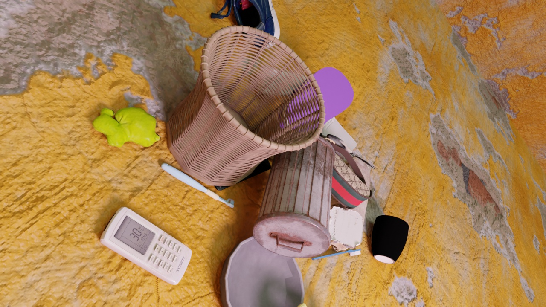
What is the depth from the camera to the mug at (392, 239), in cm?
98.5
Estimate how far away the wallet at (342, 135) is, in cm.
102.3
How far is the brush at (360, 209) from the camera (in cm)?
94.3
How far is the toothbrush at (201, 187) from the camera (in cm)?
69.2
